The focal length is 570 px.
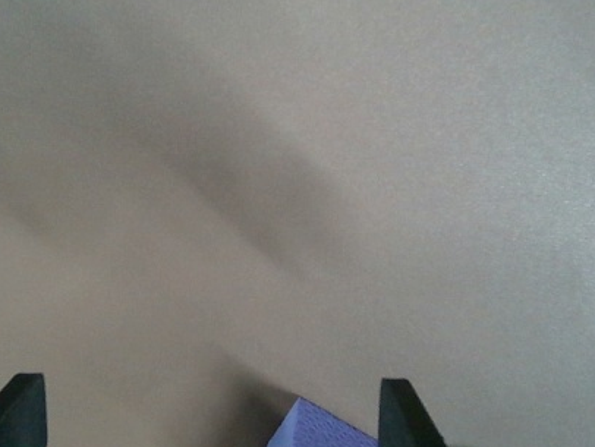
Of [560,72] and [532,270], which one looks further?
[532,270]

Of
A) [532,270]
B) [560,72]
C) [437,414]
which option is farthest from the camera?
[437,414]

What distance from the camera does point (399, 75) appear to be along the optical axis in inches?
8.36

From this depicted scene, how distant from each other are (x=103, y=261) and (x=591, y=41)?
208 mm

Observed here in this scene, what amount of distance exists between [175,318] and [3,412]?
0.406ft

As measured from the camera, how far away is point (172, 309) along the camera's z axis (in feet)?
0.811

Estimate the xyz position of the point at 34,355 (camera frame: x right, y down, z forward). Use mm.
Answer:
(-123, 62, 259)

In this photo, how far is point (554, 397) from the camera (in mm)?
246

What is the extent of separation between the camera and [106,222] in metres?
0.238

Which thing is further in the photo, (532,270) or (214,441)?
(214,441)

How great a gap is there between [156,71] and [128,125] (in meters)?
0.025

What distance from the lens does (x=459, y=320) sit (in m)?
0.239

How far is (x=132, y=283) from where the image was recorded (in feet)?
0.804

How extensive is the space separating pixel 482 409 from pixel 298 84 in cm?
15.6

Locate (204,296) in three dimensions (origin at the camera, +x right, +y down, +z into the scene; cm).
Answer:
(-4.0, 3.1, 24.4)

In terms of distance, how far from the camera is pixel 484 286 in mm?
234

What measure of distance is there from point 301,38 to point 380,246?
0.286 ft

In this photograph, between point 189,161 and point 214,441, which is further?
point 214,441

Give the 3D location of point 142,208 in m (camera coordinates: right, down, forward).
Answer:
(-0.065, -0.006, 0.235)

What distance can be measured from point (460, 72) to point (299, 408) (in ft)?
0.499

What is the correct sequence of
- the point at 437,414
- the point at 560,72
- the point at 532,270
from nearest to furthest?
the point at 560,72 → the point at 532,270 → the point at 437,414

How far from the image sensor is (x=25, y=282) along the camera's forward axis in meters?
0.249

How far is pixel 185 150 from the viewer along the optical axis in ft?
0.742
